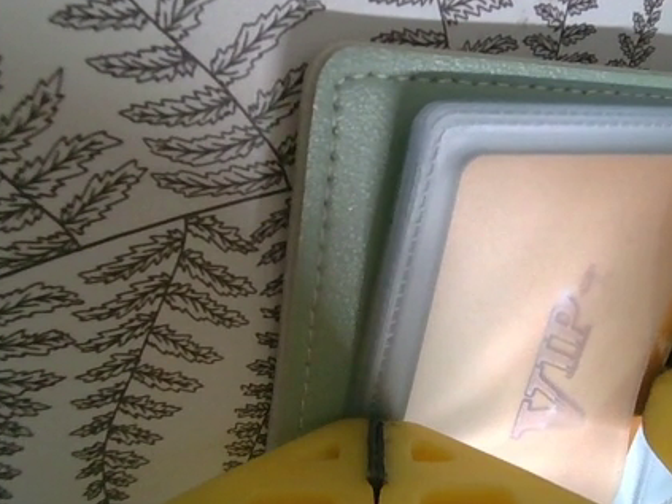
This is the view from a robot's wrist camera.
> Compute the norm of the vector from the surface at (258,414) to the smooth tan-orange card located at (548,288).
4.7 centimeters
> Where along the depth axis is the surface at (242,72), counting from the camera?
6.8 centimeters
> The smooth tan-orange card located at (548,288) — depth?
9.3 centimeters
> Let me know the depth of the surface at (70,492).
8.2 centimeters
> Distance of the soft grey-green card holder located at (345,240) from the lens?
8.0 centimeters
> i need the depth for the surface at (585,113)
8.2 centimeters
> What's the camera's distance to the surface at (563,239)?
8.9 centimeters
